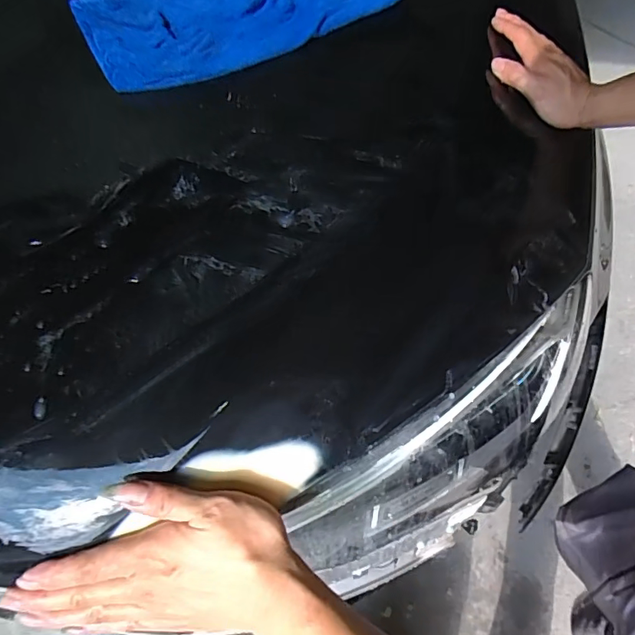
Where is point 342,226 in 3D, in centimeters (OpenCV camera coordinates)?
(2.3, -7.8, 40.2)

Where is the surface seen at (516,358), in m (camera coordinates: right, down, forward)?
(0.209, 0.042, 0.476)

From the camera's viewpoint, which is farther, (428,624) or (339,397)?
(428,624)

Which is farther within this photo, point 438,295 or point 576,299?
point 576,299

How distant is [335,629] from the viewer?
11.36 inches

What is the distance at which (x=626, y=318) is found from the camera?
1613 millimetres

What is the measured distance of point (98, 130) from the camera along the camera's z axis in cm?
45.4

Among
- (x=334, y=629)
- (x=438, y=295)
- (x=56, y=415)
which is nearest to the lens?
(x=334, y=629)

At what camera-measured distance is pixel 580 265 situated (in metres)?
0.459

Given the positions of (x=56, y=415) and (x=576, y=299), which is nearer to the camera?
(x=56, y=415)

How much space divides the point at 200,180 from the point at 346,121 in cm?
16.1

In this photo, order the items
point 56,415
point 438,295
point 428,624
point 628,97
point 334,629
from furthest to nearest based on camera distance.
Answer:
point 428,624 > point 628,97 > point 438,295 > point 56,415 > point 334,629

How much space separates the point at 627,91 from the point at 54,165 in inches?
21.91

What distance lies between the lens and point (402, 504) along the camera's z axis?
21.39 inches

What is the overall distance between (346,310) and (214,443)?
139mm

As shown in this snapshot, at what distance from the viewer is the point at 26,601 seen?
1.105 ft

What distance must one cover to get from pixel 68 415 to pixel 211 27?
1.344 ft

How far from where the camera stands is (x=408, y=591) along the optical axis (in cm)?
114.0

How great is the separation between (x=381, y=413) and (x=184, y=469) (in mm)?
149

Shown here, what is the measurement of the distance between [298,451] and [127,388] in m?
0.129

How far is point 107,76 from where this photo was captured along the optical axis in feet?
1.548

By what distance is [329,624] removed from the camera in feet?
0.952

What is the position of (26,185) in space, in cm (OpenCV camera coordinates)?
(-23.8, -11.0, 42.0)
